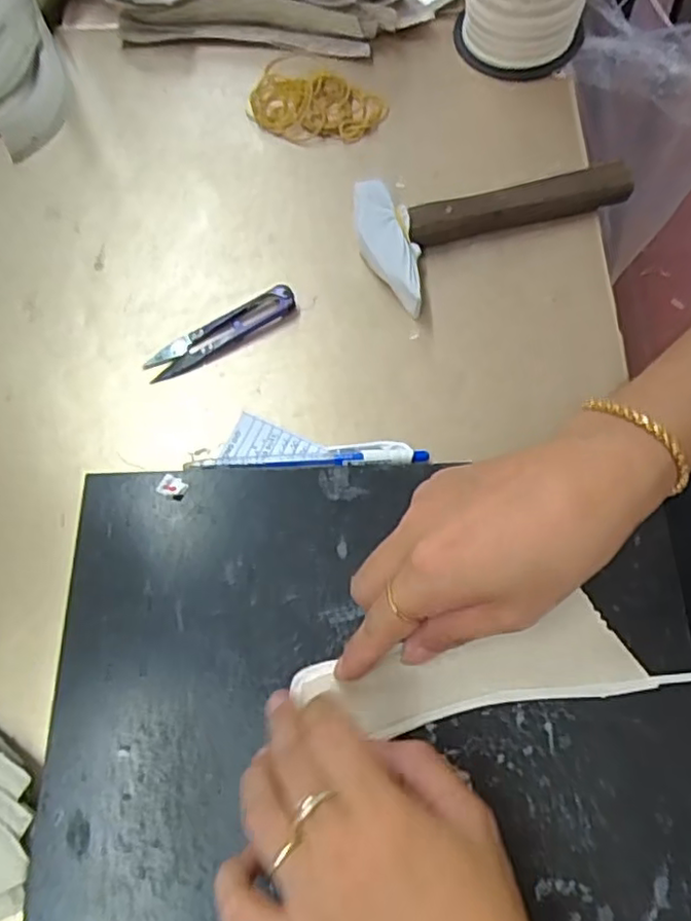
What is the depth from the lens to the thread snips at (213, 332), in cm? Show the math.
Edges: (151, 381), (295, 298)
Actual span across the line of sight ~ 10.5 cm
Apparent span = sqrt((295 - 151)**2 + (381 - 298)**2) = 166 px
Focal length ~ 670 px
Distance from the camera = focal length * actual span / apparent span = 670 * 10.5 / 166 = 42.4 cm
